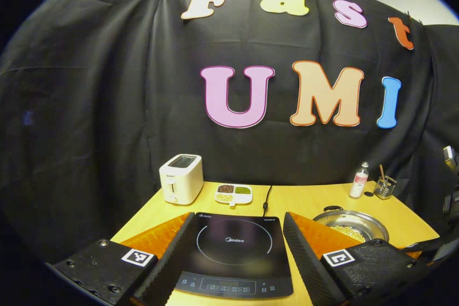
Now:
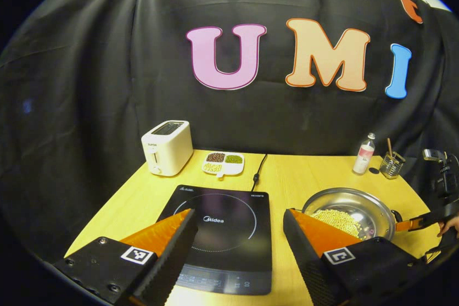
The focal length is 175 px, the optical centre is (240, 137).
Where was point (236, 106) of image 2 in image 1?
[245, 142]
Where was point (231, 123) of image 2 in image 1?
[240, 158]
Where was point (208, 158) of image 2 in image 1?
[219, 189]
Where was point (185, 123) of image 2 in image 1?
[198, 157]
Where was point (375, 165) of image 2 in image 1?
[369, 189]
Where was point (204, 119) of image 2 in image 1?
[215, 154]
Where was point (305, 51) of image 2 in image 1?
[307, 92]
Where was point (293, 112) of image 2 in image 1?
[295, 147]
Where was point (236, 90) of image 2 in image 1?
[245, 129]
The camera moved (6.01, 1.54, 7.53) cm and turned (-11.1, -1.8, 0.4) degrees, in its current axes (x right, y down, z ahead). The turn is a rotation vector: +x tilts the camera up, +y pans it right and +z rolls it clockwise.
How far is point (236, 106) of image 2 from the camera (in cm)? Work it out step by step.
In image 1: (245, 142)
Lens distortion: too large to triangulate
Estimated depth: about 66.9 cm
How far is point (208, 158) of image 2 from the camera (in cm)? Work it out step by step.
In image 1: (219, 189)
Lens distortion: too large to triangulate
Estimated depth: about 68.5 cm
